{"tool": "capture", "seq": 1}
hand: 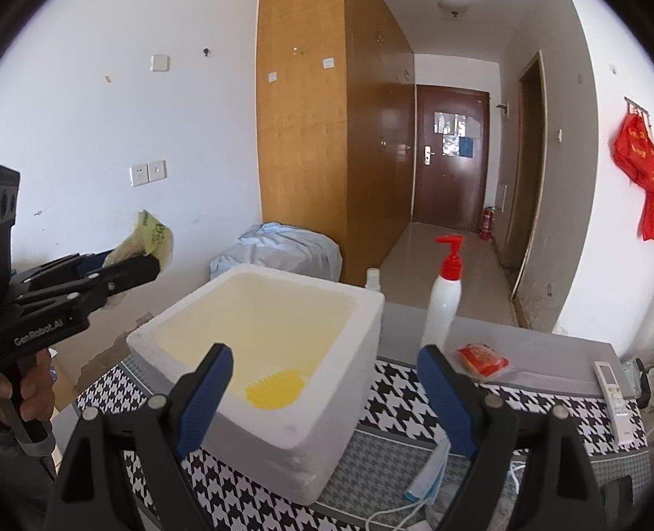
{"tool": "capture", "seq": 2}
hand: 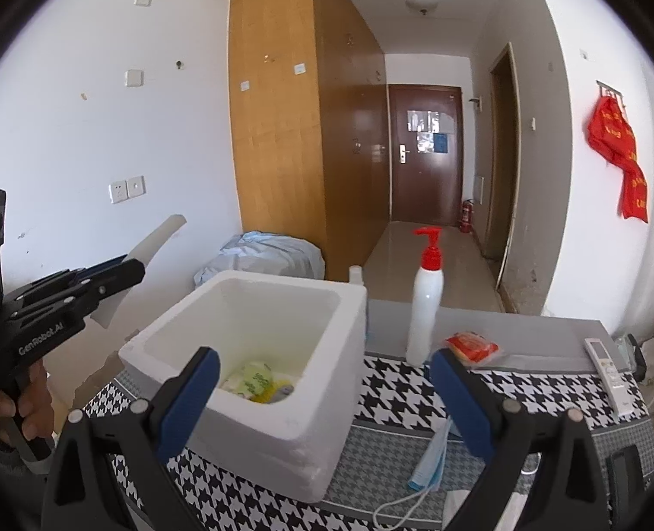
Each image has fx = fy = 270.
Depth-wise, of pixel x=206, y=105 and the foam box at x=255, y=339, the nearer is the foam box at x=255, y=339.
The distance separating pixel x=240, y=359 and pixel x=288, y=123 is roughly 52 inches.
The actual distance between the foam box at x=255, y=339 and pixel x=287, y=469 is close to 8 inches.
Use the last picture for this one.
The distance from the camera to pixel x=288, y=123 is 50 inches.
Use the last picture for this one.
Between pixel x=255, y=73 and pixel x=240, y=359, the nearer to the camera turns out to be pixel x=240, y=359.
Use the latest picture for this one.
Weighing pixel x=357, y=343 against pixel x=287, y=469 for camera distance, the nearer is pixel x=287, y=469.
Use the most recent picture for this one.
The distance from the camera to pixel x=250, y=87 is 49 inches.
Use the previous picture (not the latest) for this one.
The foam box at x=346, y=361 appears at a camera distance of 7 inches.
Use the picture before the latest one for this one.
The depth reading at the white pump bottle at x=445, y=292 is 12 inches.
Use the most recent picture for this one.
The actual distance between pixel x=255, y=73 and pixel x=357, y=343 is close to 62 inches.
